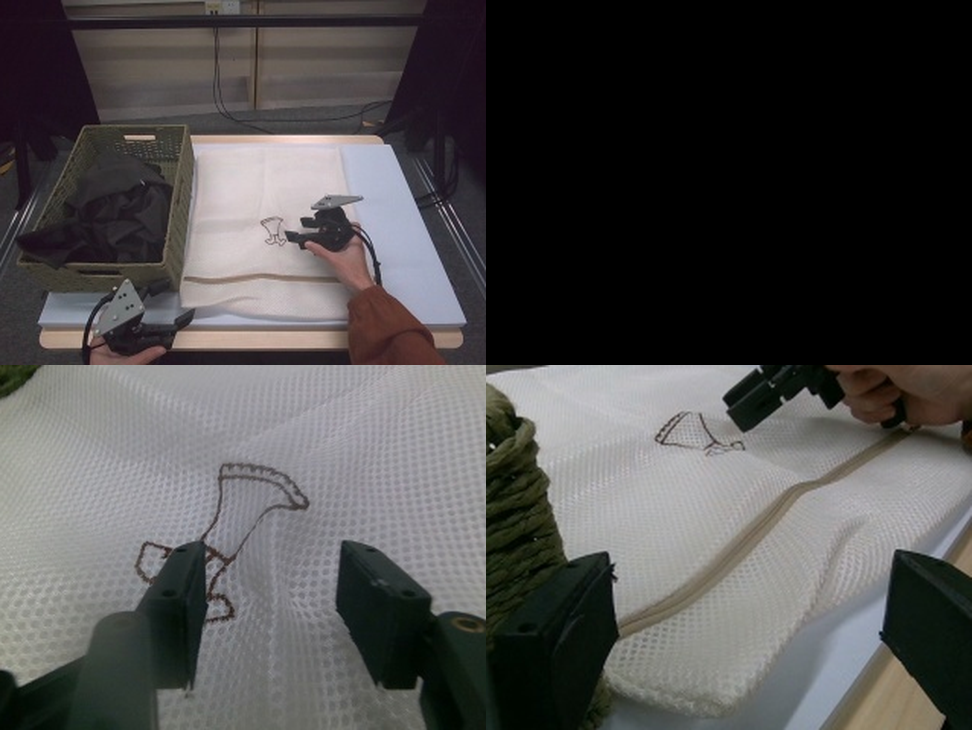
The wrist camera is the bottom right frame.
**If you measured straight from the beige zipper near 754,526 to the spot at pixel 768,427 with a ruler, what would you get in cm?**
~15.2 centimetres

**I want to know how far the beige zipper near 754,526 is from the camera. (in cm)**
~24.7 centimetres

**Distance between the spot at pixel 745,591 and the spot at pixel 643,580 please
(in cm)**
~5.3 centimetres

**Is the spot at pixel 643,580 nearer the camera than the spot at pixel 540,529, or is it the reverse?**
The spot at pixel 540,529

**Which lies at a shorter distance from the camera: the spot at pixel 965,503 or the spot at pixel 673,604?**
The spot at pixel 673,604

**Depth estimate for the spot at pixel 760,456, please. (in cm)**
~32.1 centimetres

**How far is the spot at pixel 673,604 located from the spot at pixel 760,456 in cm?**
~16.8 centimetres

